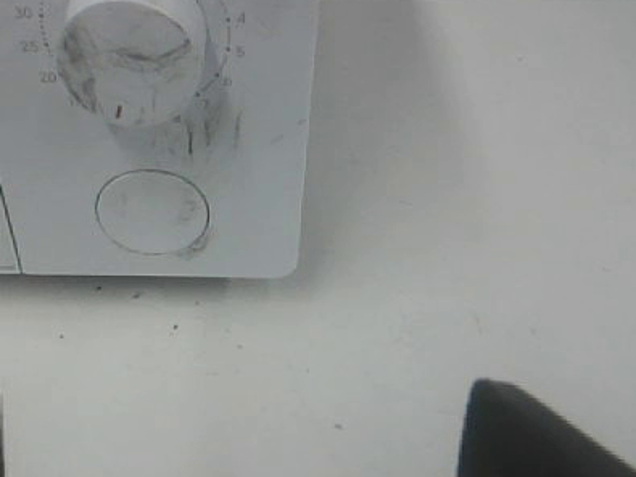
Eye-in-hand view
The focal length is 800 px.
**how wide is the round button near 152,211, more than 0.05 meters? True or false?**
False

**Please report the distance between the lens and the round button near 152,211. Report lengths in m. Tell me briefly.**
About 0.252 meters.

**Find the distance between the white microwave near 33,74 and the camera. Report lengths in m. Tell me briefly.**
Roughly 0.219 meters from the viewpoint.

